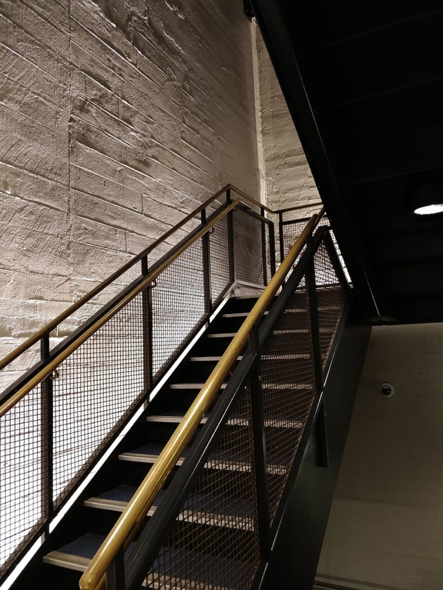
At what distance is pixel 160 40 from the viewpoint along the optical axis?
12.8 feet

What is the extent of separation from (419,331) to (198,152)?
9.80 feet

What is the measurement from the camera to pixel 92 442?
97.3 inches

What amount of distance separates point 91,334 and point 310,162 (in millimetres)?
1455

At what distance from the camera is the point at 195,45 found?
14.9 ft

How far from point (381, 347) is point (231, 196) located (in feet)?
7.80

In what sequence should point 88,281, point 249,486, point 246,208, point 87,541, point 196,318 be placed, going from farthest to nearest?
point 246,208, point 196,318, point 88,281, point 87,541, point 249,486

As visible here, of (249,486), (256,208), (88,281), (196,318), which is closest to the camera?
(249,486)

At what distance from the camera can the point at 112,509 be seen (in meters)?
2.29

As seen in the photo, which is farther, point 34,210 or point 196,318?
point 196,318

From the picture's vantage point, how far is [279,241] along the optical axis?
17.5 ft

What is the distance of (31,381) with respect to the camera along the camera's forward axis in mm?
2012

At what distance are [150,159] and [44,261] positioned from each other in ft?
4.74

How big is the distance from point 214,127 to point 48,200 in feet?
8.73

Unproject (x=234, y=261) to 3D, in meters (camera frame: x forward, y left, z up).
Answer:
(4.10, -0.12, 0.30)

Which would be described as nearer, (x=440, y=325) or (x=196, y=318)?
(x=196, y=318)

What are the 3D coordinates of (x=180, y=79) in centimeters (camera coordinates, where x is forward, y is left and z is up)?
(416, 38, 200)

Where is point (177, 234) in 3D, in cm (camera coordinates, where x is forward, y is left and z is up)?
(378, 37, 51)

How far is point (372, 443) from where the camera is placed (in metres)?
4.89

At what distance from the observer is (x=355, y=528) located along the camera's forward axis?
16.0 ft

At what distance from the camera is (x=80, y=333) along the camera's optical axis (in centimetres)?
242

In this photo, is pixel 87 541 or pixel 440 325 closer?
pixel 87 541

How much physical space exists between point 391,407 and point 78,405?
363cm
